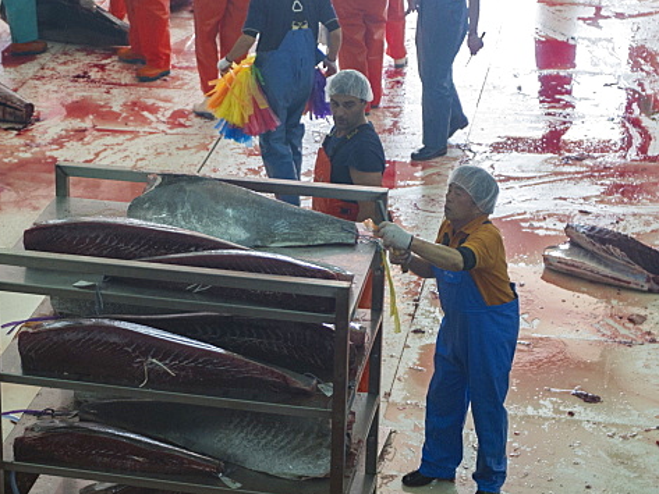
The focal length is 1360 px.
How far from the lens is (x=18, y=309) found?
7.35 meters

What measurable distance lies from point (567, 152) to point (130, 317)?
5.90 metres

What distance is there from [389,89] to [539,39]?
6.52ft

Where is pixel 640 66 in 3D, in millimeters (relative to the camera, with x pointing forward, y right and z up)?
(11902, 2646, 1552)

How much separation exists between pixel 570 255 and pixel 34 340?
171 inches

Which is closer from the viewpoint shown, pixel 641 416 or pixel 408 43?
pixel 641 416

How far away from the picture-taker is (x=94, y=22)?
12.1 m

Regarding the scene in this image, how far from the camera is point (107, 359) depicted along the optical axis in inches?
181

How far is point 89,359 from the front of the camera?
4603mm

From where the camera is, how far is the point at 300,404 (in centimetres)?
453

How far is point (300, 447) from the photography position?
15.8ft

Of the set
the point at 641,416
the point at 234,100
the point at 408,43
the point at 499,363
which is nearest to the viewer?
the point at 499,363

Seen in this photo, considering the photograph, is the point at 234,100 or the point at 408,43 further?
the point at 408,43

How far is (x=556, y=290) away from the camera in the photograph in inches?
314

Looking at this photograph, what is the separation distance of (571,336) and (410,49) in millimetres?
5848

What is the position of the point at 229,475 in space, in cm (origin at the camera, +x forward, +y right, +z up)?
(472, -35, -79)

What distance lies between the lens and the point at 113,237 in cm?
481

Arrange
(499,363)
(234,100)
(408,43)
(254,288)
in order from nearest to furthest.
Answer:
(254,288)
(499,363)
(234,100)
(408,43)

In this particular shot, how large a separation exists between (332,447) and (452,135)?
6058 mm

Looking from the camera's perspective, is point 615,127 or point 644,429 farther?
point 615,127

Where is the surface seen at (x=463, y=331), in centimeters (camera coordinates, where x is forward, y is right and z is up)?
(559, 54, -34)

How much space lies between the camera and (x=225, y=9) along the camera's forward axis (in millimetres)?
10223

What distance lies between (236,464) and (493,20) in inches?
356
